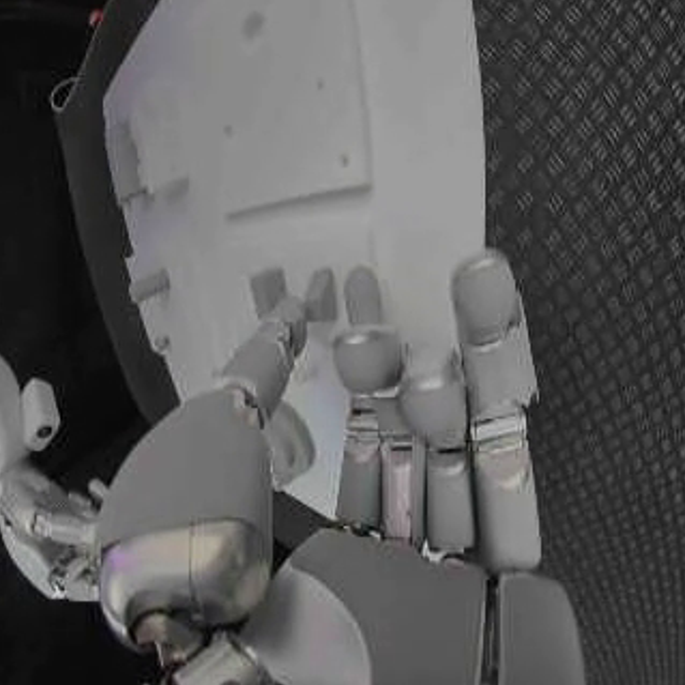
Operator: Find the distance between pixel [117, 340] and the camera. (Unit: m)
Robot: approx. 0.521 m
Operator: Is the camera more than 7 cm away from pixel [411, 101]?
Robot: yes
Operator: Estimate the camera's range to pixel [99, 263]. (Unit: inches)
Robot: approx. 16.8 in
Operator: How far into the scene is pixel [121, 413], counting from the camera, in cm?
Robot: approx. 114.2 cm
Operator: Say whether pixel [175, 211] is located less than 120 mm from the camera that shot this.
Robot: no
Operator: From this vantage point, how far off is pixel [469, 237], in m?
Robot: approx. 0.114 m
